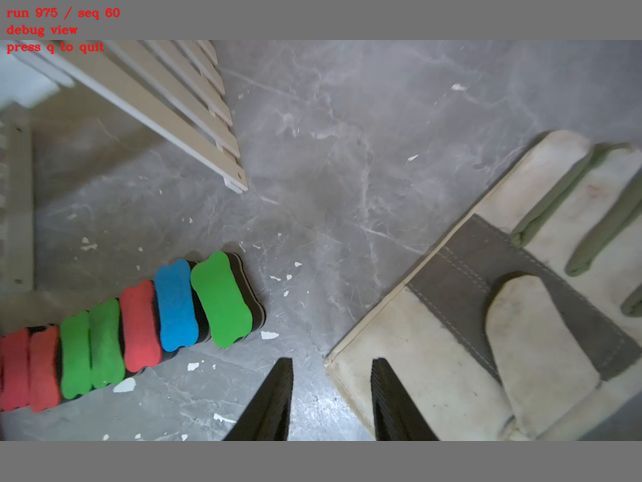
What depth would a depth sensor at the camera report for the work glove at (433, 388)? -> approx. 16.0 centimeters
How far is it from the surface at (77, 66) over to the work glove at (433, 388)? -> approx. 25.2 centimeters
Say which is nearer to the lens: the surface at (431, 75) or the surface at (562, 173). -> the surface at (562, 173)
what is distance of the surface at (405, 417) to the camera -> approx. 6.3 centimeters
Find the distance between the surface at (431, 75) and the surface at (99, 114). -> approx. 39.1 centimeters
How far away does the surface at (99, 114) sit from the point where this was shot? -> approx. 28.4 centimeters
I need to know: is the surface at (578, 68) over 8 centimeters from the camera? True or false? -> true
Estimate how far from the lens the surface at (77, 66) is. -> approx. 9.3 centimeters
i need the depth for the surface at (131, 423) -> approx. 21.1 centimeters
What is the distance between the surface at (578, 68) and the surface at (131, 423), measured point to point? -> approx. 48.0 centimeters
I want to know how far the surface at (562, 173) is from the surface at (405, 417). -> approx. 19.9 centimeters
